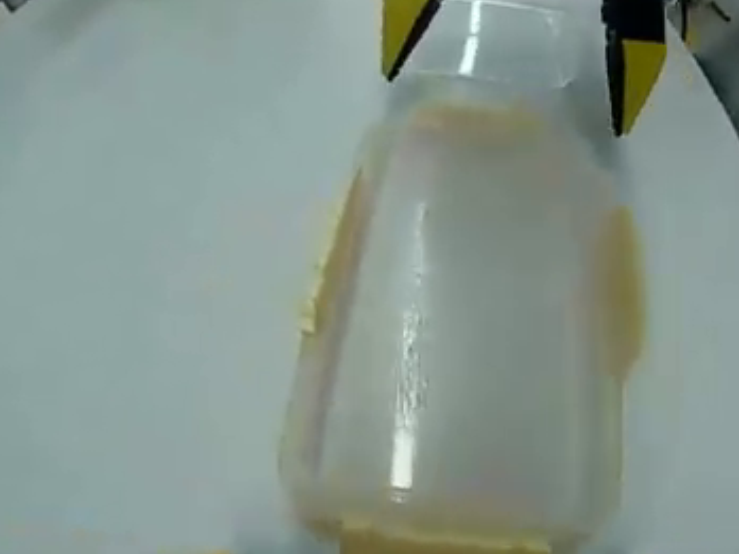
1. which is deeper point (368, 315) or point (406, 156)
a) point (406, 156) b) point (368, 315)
a) point (406, 156)
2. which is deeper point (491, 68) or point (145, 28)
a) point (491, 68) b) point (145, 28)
b) point (145, 28)
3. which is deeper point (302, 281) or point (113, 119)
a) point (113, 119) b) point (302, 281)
a) point (113, 119)
